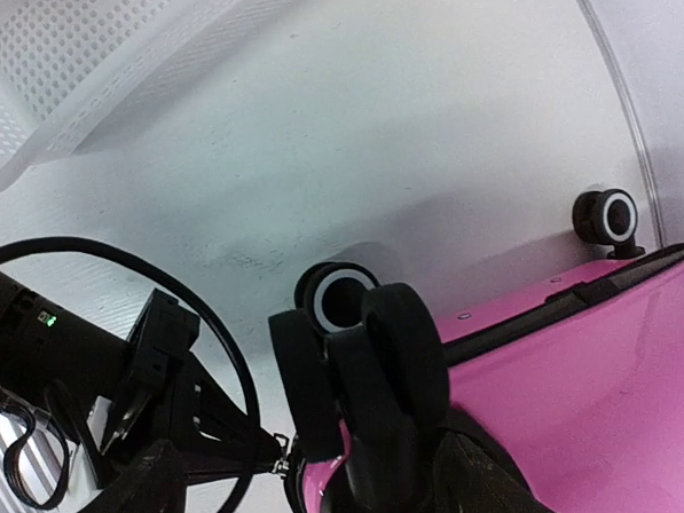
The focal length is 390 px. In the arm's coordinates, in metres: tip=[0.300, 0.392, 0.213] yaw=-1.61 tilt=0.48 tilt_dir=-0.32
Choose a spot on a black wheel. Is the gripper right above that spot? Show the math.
Black wheel: at (336, 285)
Going straight down, the gripper lands at: (273, 330)
Offset right in the picture: about 0.044 m
Offset up in the picture: about 0.036 m
Picture right, in the arm's axes = (cos(yaw), sin(yaw)) = (cos(-1.61), sin(-1.61)) = (-0.039, -0.999)
Picture up, in the arm's axes = (-sin(yaw), cos(yaw)) = (0.999, -0.039)
Move = offset right * picture right + offset up * picture up = 0.044 * (-0.039, -0.999) + 0.036 * (0.999, -0.039) = (0.034, -0.045) m
New position = tip + move = (0.300, 0.392) + (0.034, -0.045) = (0.334, 0.347) m
Length of the move = sqrt(0.034^2 + (-0.045)^2) = 0.056 m
Lined up (within 0.02 m)? 0.056 >= 0.02, so no
